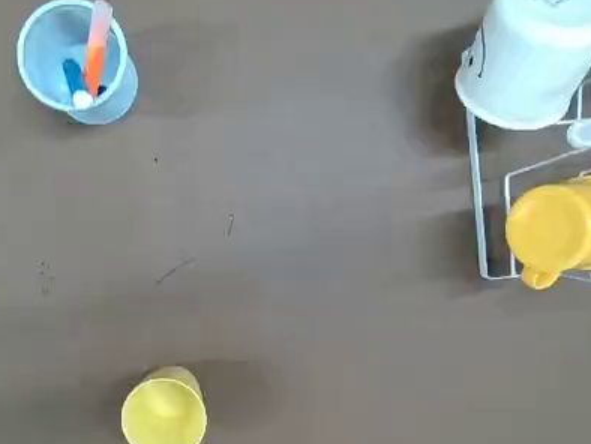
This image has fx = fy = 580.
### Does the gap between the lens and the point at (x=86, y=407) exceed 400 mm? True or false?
True.

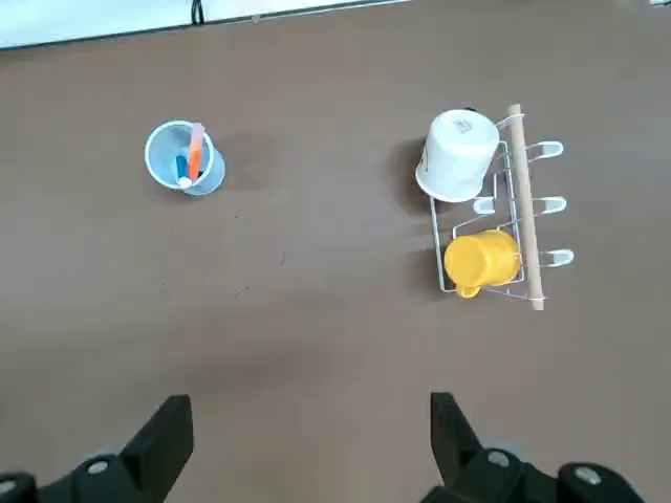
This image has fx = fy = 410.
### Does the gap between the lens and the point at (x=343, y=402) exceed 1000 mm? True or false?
False.

